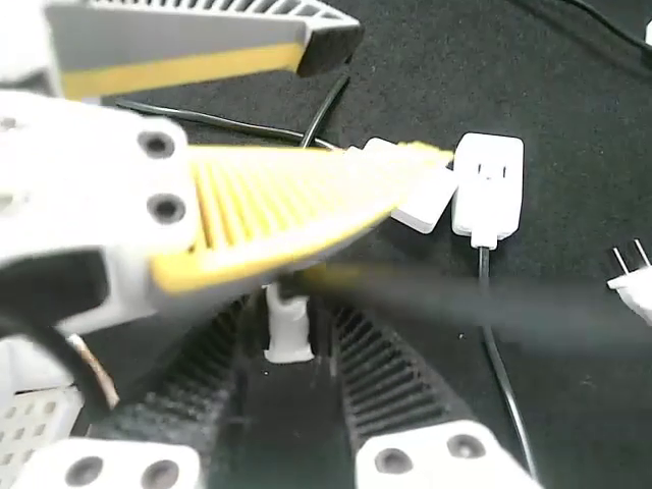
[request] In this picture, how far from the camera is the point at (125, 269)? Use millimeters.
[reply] 68 mm
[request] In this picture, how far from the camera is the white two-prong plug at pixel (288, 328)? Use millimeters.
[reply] 122 mm
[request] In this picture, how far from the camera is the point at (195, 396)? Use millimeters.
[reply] 90 mm
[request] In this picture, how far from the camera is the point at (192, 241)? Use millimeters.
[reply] 71 mm
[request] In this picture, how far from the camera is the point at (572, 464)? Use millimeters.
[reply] 207 mm
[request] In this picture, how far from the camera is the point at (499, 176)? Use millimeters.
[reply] 227 mm
